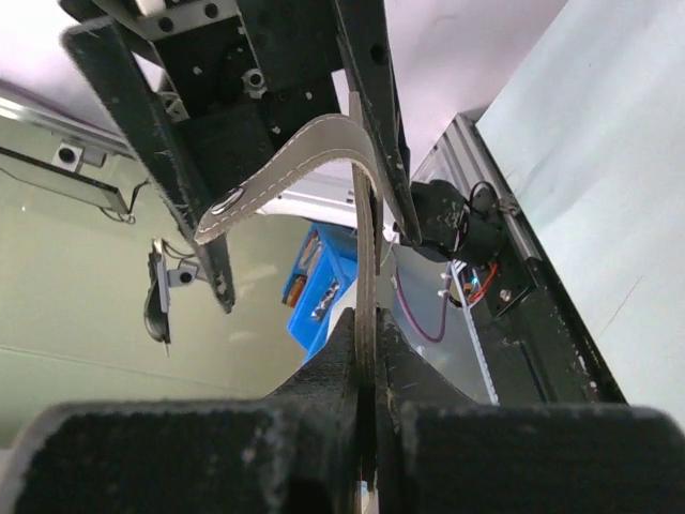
Kindly provide the distance between the point at (x=297, y=300) and the point at (x=475, y=84).
A) 22.1 inches
B) 43.7 inches
A

Kindly provide the distance between the point at (x=13, y=87) and the point at (x=523, y=323).
A) 22.0 inches
B) 49.6 inches
C) 33.0 inches
C

Kindly provide the distance between the point at (x=25, y=348) and the point at (x=328, y=332).
A) 13.8 inches
B) 47.7 inches
C) 88.7 inches
D) 25.6 inches
B

From this vantage point, how far off is the point at (x=328, y=332)?
A) 31.1 inches
B) 45.1 inches
A

